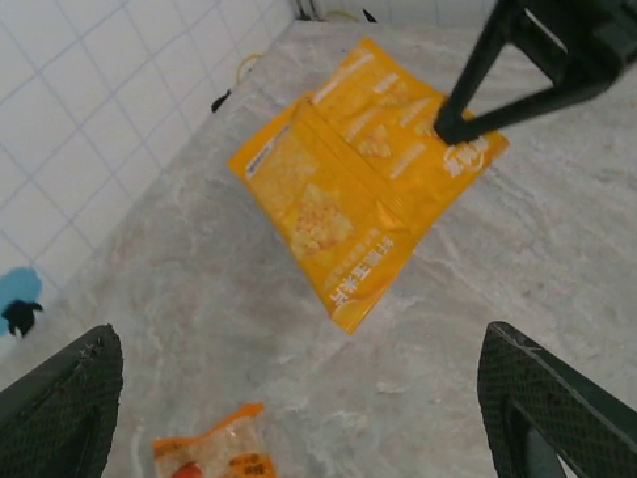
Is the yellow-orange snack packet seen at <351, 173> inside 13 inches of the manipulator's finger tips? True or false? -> true
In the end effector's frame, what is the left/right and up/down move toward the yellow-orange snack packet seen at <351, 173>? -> right 1.2 inches, down 2.4 inches
